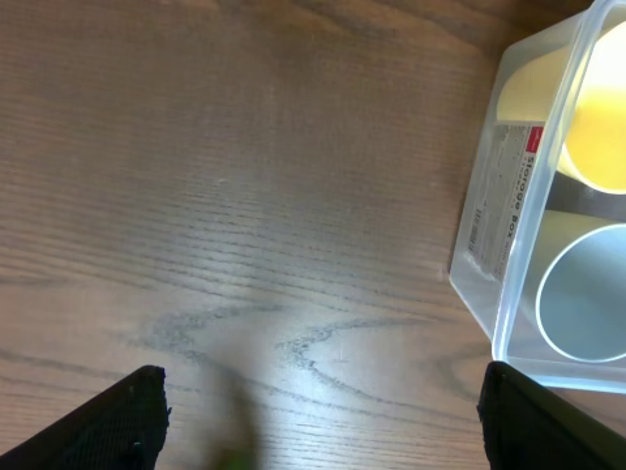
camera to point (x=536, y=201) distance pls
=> approx. 0.19 m
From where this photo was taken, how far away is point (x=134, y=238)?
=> approx. 0.28 m
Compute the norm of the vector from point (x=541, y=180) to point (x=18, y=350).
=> approx. 0.34 m
